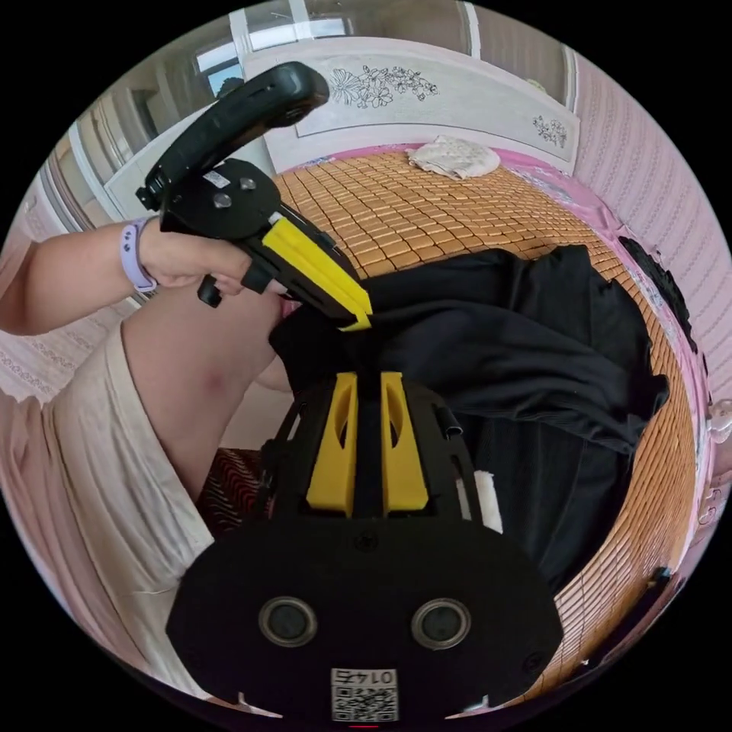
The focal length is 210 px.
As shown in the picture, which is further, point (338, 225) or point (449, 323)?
point (338, 225)

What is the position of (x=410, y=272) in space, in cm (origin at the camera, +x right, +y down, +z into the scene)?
(5.6, -13.0, 25.9)

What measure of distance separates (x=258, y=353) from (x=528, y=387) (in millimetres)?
350

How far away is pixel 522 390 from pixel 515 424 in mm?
35

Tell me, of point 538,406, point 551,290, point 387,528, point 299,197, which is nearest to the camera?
point 387,528

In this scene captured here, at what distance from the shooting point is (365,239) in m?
0.32

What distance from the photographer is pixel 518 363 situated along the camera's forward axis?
19.7 cm

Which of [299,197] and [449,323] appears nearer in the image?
[449,323]

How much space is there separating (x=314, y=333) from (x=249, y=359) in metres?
0.11

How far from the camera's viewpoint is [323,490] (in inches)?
2.41

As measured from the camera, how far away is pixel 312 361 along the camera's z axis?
249 millimetres

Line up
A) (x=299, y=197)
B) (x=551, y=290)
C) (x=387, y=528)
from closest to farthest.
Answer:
(x=387, y=528), (x=551, y=290), (x=299, y=197)

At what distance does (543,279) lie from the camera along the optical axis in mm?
237

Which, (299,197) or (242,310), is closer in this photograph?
(242,310)

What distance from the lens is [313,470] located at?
2.65 inches

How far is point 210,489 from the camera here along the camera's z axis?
0.816 feet

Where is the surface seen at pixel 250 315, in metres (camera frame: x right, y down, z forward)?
(-0.164, -0.080, 0.269)

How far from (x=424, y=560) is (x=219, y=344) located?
0.29 meters

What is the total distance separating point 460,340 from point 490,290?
95 mm

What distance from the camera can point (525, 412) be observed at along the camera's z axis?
0.602 feet

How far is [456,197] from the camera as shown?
375 millimetres

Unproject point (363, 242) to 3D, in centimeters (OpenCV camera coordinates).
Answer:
(-0.7, -21.0, 31.1)

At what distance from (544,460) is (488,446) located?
7.3cm
